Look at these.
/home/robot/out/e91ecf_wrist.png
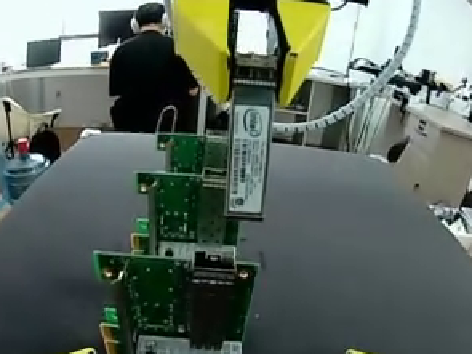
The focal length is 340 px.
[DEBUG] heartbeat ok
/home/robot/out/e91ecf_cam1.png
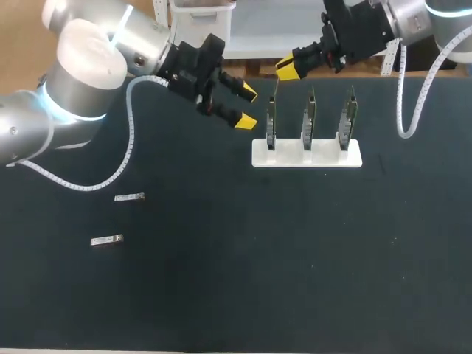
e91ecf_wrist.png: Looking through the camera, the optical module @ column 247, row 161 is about 13.1 centimeters away.
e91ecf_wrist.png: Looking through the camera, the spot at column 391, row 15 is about 264.2 centimeters away.
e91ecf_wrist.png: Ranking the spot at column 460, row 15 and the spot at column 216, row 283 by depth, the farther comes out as the spot at column 460, row 15.
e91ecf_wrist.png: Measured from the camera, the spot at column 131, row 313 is 12.9 centimeters away.
